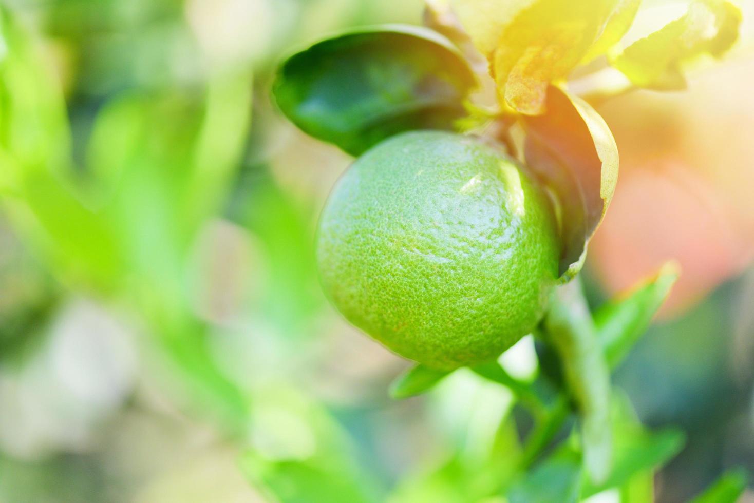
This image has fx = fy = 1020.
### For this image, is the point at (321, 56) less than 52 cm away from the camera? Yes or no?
yes

